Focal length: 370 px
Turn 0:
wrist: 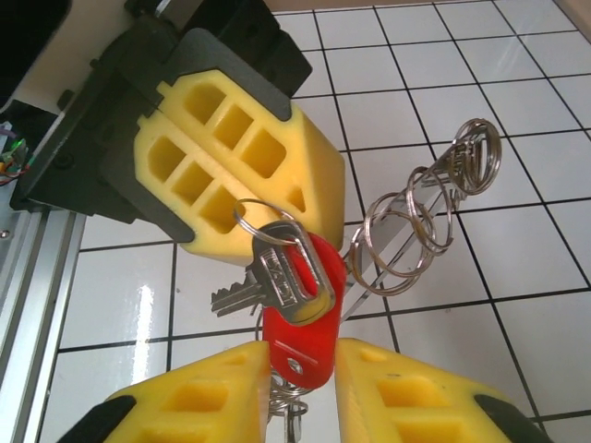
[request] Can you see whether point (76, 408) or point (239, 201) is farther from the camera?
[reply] Point (76, 408).
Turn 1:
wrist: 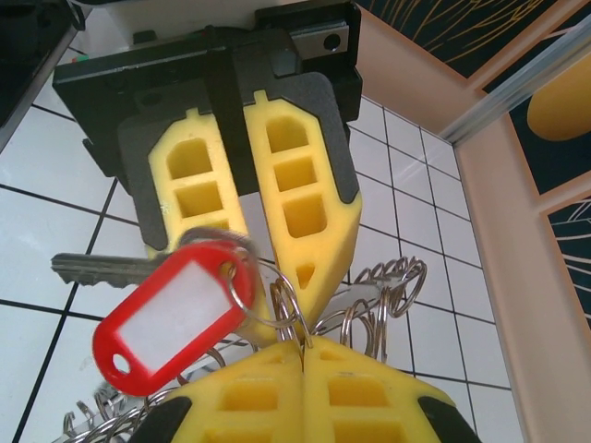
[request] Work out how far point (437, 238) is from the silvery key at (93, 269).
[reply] 0.605 m.
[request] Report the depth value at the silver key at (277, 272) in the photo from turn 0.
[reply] 0.090 m.
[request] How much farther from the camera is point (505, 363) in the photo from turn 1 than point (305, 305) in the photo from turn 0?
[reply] 0.484 m.
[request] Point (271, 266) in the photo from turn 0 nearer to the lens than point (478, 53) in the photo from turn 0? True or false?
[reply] True.
